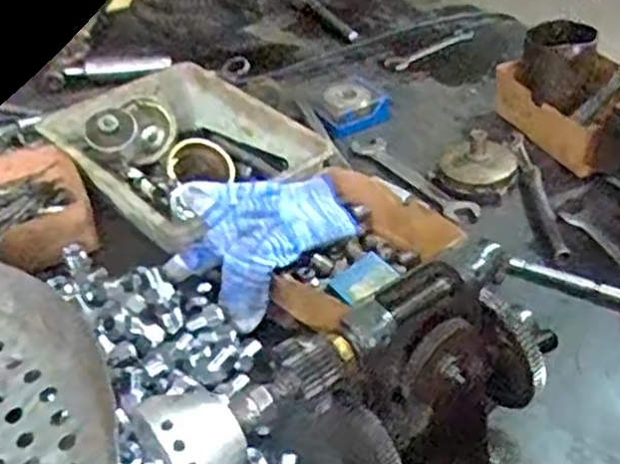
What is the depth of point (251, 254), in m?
0.581
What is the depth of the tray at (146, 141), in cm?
70.2
